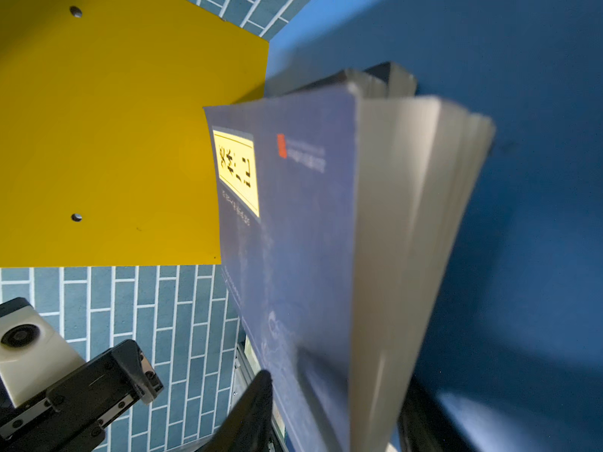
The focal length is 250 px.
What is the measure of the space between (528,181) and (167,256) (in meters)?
0.258

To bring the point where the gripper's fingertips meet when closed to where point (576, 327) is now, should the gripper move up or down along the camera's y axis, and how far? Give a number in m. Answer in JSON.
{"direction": "up", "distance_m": 0.032}

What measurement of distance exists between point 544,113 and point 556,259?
0.116 ft

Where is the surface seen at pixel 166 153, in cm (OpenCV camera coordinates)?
(-11.0, -5.6, 22.8)

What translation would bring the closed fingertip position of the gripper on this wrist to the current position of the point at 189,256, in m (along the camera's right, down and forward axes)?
(-0.113, -0.026, 0.160)

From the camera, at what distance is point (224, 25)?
0.229 metres

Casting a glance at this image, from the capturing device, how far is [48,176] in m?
0.200

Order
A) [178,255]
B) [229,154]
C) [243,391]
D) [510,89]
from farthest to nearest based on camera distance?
[178,255] > [229,154] > [243,391] > [510,89]

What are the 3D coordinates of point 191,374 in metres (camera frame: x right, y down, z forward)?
(-0.302, 0.389, 0.733)

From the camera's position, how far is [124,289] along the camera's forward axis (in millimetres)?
623

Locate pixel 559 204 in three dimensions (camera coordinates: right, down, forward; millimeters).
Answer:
(64, -5, 57)

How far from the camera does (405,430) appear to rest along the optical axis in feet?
0.238

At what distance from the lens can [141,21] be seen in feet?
0.673

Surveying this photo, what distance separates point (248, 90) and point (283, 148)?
18.4cm

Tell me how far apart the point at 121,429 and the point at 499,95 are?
37.06 inches

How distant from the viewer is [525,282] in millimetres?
62

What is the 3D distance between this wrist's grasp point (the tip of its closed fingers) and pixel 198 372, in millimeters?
789

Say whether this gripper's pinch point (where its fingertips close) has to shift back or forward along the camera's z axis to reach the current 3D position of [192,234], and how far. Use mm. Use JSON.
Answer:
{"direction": "forward", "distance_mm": 157}

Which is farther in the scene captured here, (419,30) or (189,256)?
(189,256)

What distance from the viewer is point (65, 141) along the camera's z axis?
20.0 centimetres

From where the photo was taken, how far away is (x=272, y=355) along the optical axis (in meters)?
0.142

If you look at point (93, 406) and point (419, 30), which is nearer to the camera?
point (419, 30)

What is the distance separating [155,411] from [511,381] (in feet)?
2.915

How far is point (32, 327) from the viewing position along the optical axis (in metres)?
0.238

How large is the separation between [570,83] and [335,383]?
105 mm

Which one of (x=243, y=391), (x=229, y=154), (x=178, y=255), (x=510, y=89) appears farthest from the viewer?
(x=178, y=255)

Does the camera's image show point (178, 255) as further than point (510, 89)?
Yes
